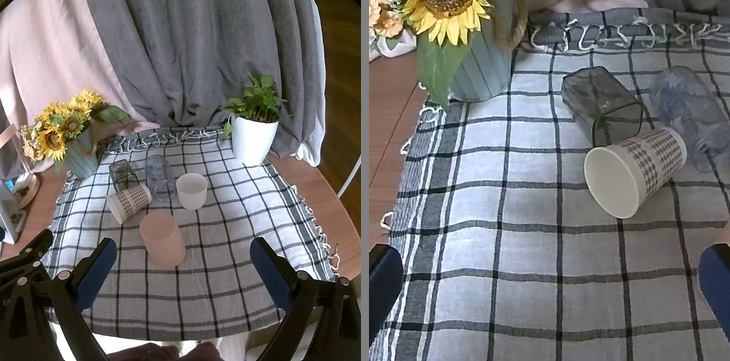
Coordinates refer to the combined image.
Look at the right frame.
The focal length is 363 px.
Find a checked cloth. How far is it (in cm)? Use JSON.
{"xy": [531, 274], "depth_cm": 31.3}
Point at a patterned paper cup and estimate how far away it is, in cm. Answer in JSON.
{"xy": [635, 168], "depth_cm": 30.7}
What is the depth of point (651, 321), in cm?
27.2
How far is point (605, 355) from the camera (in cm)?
25.6
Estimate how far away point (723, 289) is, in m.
0.088
